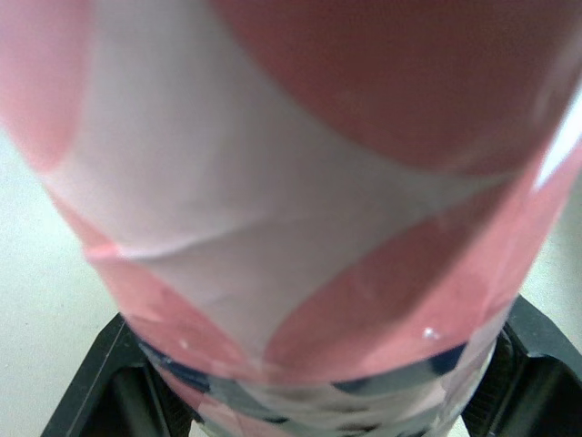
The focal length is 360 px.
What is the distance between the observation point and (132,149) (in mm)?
61

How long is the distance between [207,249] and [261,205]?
13 millimetres

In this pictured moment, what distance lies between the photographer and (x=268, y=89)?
57mm

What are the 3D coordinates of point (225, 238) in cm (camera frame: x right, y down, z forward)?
(-1.2, 0.4, 6.3)

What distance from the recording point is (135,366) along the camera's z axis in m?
0.061

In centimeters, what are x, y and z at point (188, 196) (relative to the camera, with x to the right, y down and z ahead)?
(-1.8, -0.4, 6.1)

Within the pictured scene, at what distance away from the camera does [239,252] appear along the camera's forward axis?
0.063m

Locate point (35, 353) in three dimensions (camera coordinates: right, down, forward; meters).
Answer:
(-0.088, 0.046, 0.121)

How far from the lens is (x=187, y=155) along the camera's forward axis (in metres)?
0.059

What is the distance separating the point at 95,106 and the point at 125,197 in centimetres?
1.6

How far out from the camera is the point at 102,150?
0.064 meters

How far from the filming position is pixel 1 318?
0.126 meters

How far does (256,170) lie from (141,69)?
2.4 centimetres

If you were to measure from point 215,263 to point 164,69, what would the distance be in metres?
0.033

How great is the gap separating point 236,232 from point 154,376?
0.030 metres

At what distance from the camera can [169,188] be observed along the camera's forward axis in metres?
0.061

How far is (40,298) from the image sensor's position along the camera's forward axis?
0.129m

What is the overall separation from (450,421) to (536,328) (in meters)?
0.024
